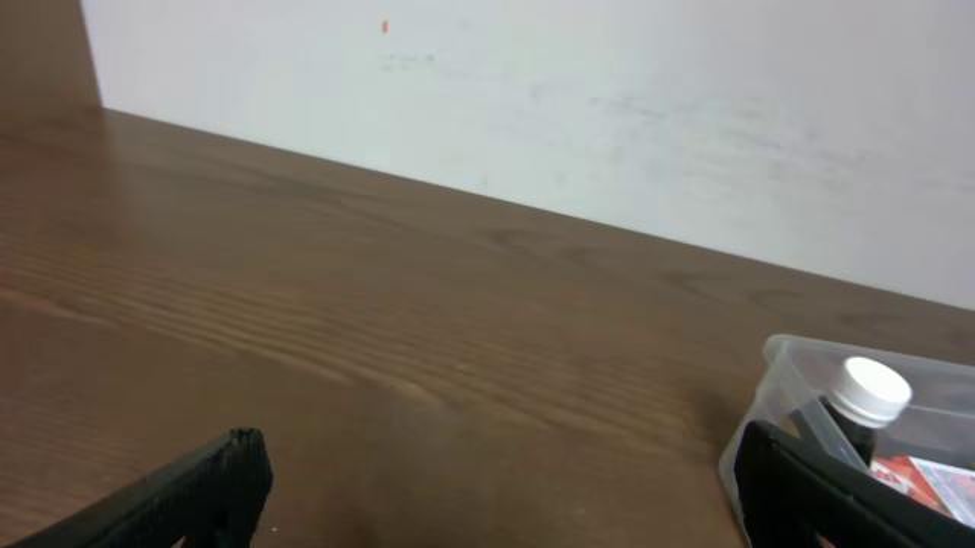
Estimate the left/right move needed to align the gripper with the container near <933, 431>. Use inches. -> 11.6 inches to the right
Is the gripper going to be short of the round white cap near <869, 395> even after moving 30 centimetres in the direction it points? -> Nope
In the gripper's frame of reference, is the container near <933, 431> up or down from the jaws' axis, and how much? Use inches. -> 6.5 inches down
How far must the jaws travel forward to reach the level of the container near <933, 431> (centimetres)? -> Approximately 17.7 centimetres
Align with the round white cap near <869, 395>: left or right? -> Right
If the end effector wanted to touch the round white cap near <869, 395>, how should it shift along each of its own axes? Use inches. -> 7.1 inches to the right, 3.2 inches down, 4.5 inches forward
